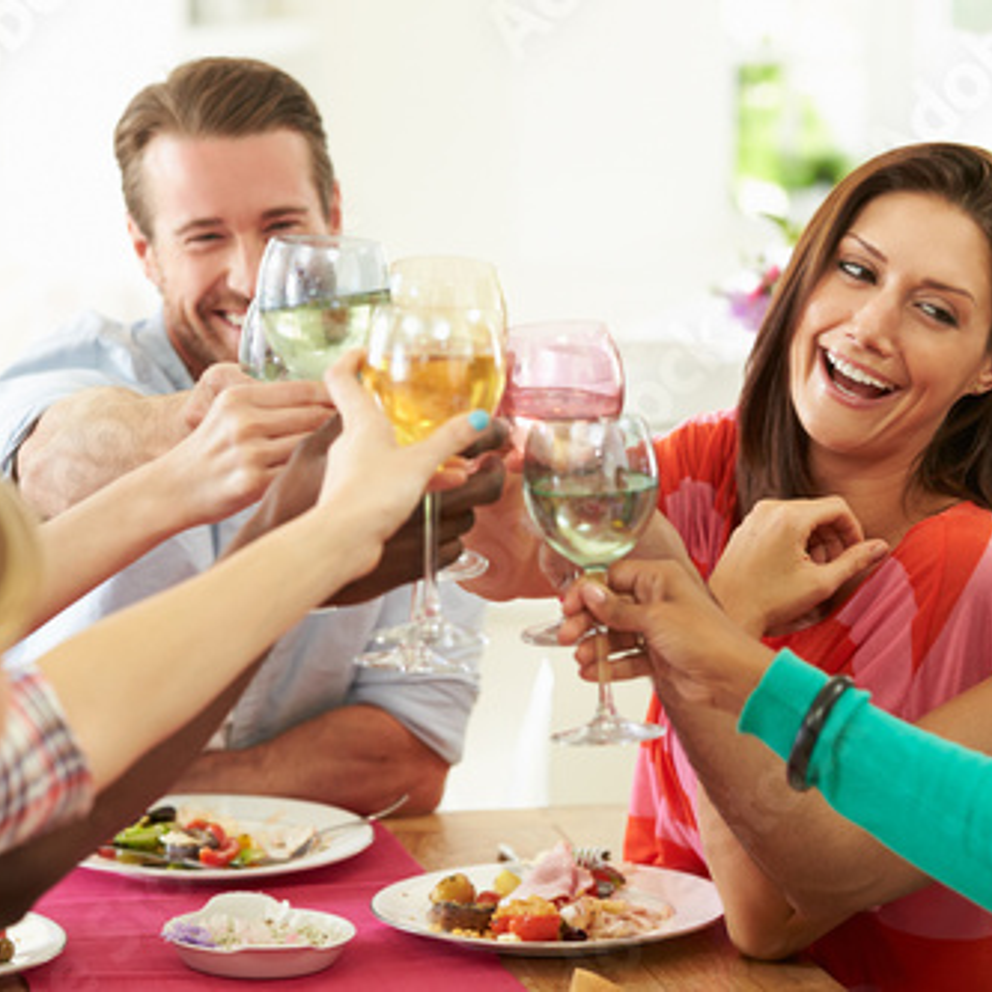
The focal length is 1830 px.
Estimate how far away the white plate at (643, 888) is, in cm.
177.9
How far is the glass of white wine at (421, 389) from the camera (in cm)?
129.8
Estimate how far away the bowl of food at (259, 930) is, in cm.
162.1
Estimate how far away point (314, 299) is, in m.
1.41
